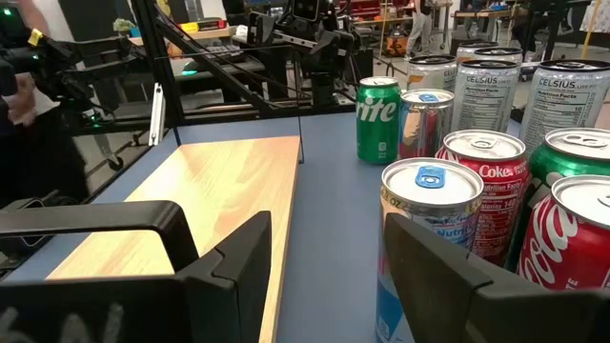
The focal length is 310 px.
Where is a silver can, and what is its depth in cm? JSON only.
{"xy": [488, 77], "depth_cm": 31.0}
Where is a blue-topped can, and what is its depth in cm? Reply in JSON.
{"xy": [431, 186], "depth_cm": 15.1}
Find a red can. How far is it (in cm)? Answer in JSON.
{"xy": [488, 151], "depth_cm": 21.0}
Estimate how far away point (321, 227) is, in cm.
33.5
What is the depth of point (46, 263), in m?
0.309
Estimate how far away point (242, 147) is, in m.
0.426
